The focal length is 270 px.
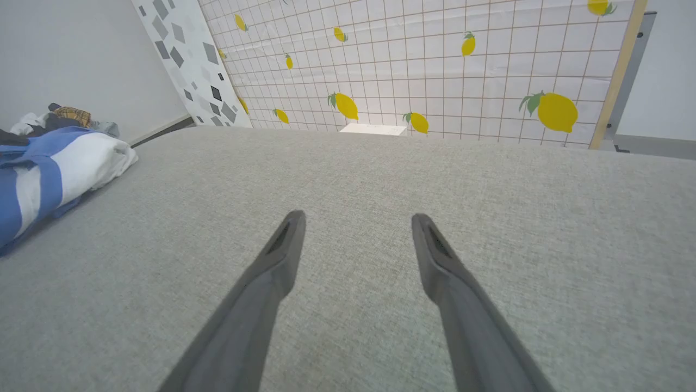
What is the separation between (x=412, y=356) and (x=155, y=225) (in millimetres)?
244

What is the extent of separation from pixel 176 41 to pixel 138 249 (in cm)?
137.7

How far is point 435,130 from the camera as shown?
80.4 centimetres

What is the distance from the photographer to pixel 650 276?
12.1 centimetres

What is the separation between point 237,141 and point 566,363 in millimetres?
407

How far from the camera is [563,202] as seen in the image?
0.172m

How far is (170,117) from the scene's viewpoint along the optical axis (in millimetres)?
1829

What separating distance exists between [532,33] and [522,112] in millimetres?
174

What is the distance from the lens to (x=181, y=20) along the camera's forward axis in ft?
3.598

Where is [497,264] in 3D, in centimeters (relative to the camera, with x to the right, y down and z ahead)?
(7.9, 3.8, 14.3)

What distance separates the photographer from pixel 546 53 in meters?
0.557

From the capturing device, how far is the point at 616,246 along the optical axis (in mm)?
138

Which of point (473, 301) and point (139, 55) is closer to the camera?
point (473, 301)

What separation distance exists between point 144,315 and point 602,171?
12.98 inches

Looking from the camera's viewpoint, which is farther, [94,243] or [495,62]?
[495,62]

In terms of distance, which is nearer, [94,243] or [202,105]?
[94,243]

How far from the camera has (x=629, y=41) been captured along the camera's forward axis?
1.557 ft

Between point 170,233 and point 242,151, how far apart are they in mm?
151

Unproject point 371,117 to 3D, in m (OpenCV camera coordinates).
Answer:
(0.075, -0.257, 0.899)

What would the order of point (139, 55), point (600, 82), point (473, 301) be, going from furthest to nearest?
1. point (139, 55)
2. point (600, 82)
3. point (473, 301)

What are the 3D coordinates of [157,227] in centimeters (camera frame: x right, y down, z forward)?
(-17.2, 3.0, 23.7)

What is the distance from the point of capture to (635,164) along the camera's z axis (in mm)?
194

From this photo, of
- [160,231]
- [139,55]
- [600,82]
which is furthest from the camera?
[139,55]
